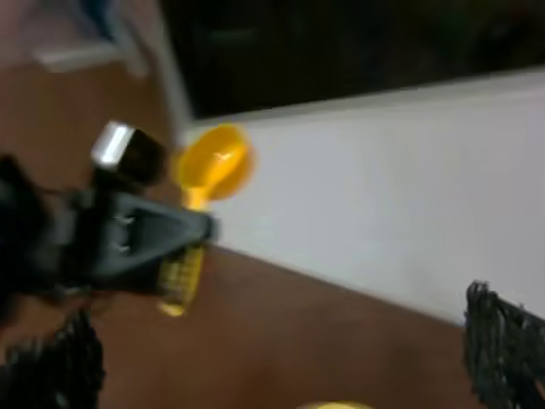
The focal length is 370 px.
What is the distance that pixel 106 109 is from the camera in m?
0.922

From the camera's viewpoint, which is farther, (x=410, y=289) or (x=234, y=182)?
(x=410, y=289)

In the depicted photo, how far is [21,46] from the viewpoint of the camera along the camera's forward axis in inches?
31.26

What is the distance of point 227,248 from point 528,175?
0.796m

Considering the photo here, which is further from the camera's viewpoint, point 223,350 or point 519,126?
point 223,350

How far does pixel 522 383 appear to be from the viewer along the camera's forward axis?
68mm

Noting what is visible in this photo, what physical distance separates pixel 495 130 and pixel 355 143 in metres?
0.218

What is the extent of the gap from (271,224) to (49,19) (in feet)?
2.276

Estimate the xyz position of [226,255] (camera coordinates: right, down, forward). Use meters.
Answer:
(-0.131, 0.144, 1.052)

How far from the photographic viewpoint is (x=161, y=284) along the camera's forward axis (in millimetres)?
269

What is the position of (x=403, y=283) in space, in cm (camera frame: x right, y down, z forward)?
(23.6, 14.2, 66.5)

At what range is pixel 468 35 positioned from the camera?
50.2 cm

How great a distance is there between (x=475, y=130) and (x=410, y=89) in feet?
0.395

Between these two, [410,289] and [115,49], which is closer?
[410,289]

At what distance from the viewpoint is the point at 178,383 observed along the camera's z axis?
616mm

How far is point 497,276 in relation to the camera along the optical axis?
1.753 feet

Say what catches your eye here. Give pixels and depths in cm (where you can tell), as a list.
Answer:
- scoop (212, 161): 30.2 cm
- bowl (335, 403)

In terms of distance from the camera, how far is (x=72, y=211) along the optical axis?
0.253 metres
